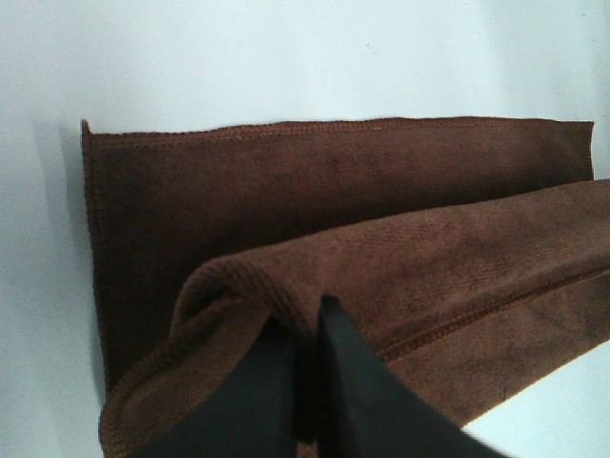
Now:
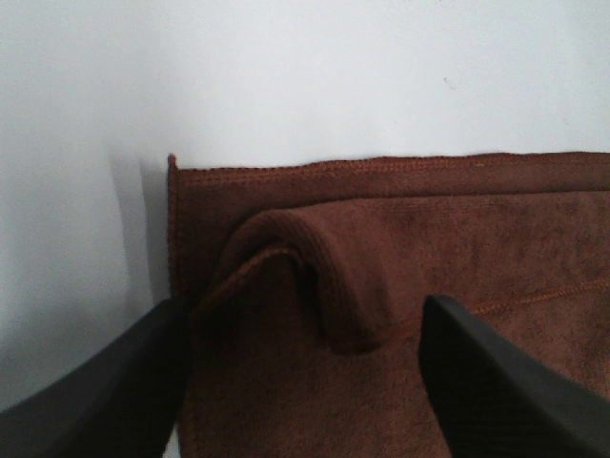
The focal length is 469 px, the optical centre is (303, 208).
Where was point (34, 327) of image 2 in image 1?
[42, 230]
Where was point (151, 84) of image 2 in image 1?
[133, 41]
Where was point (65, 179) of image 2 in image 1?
[64, 115]
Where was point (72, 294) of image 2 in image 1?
[72, 206]
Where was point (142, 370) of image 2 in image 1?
on the gripper
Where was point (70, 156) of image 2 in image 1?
[68, 96]
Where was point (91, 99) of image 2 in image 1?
[84, 51]
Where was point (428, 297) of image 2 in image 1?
on the gripper
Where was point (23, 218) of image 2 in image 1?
[31, 144]
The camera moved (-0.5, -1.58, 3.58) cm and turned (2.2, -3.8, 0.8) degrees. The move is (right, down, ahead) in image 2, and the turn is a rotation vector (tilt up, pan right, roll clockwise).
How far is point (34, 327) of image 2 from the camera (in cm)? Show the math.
In image 1: (42, 230)
Lens distortion: small
Corrected for the turn = (42, 230) rotated by (-2.2, 3.8, -0.8) degrees = (81, 250)
Shift in y = 250 − 327 = -77 px
Pixels from centre = 250 − 208 = 42 px
Depth = (focal length × move down − pixels from centre × move ahead) / shift = (469 × (-1.58) − 42 × 3.58) / (-77) = (-741.02 − 150.36) / (-77) = -891.38 / (-77) = 11.6 cm
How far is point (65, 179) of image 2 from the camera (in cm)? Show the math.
In image 1: (64, 115)
Lens distortion: small
Corrected for the turn = (64, 115) rotated by (-2.2, 3.8, -0.8) degrees = (102, 139)
Shift in y = 139 − 179 = -40 px
Pixels from centre = 139 − 208 = -69 px
Depth = (focal length × move down − pixels from centre × move ahead) / shift = (469 × (-1.58) − (-69) × 3.58) / (-40) = (-741.02 − (-247.02)) / (-40) = -494 / (-40) = 12.3 cm
